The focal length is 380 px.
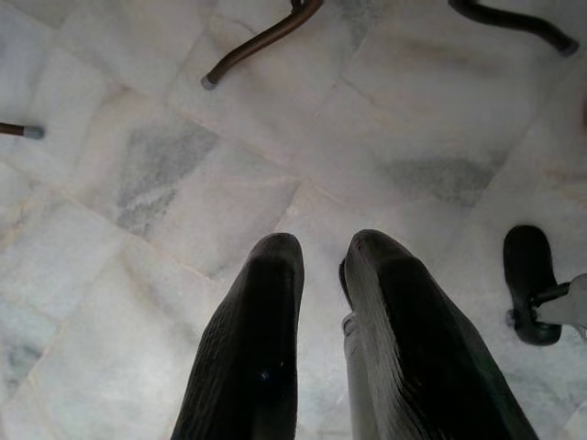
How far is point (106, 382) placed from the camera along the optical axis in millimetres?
738

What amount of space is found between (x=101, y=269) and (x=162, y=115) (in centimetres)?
33.2

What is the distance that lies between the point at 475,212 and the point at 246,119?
17.79 inches

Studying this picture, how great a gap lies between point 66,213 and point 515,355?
892 millimetres

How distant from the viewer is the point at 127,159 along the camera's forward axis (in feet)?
2.466

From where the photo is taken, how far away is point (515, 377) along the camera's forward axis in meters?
0.630

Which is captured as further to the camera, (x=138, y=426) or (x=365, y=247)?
(x=138, y=426)

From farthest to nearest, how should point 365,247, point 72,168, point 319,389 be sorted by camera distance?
point 72,168, point 319,389, point 365,247

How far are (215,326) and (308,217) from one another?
0.627 meters

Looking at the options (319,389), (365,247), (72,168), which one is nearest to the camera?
(365,247)

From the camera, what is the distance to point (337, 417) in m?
0.664

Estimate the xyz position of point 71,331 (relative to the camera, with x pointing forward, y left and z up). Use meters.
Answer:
(0.752, 0.455, -0.227)

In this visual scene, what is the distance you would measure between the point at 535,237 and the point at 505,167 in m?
0.129

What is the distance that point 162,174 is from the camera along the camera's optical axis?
739 millimetres

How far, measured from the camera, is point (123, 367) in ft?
2.406

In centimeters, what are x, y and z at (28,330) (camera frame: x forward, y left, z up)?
(76.6, 55.3, -23.0)

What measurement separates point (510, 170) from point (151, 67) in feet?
2.339

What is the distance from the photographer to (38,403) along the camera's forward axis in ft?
2.490

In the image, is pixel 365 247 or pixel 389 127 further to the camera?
pixel 389 127

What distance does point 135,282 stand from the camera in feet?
2.414

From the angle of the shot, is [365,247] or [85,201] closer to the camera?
[365,247]

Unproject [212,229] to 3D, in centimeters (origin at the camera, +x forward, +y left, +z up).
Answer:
(71.9, 16.2, -2.0)

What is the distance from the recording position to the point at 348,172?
68.4 cm
